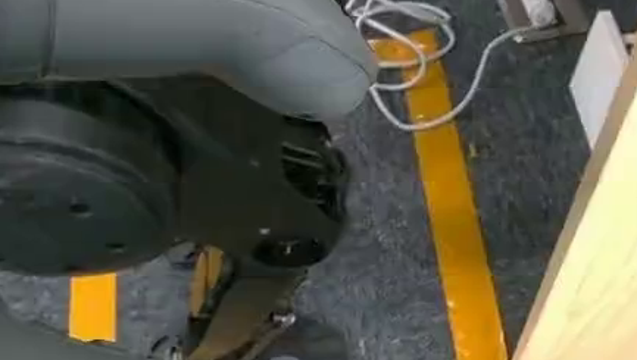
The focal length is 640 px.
Depth reading at point (x=509, y=5) (m)?
Answer:
1.156 m.
I need the actual distance from point (x=490, y=74) to point (x=584, y=351), not the on-screen one. Report lengths in m.
Answer:
0.579 m.
How far into the scene is point (x=505, y=113), counting from the camera (m)?
Answer:
1.035 m.
What depth would a depth sensor at the camera report for point (x=490, y=74) (m)?
Answer:
1.082 m.
Which one is deeper in the image, point (x=571, y=103) or point (x=186, y=97)?
Answer:
Point (x=571, y=103).
Need depth of point (x=584, y=351) from the camera. Report lengths in m.
Answer:
0.629 m.
If you stretched a string from point (x=571, y=103) straight to point (x=166, y=199), how long would it be (m)?
Answer:
0.894 m.
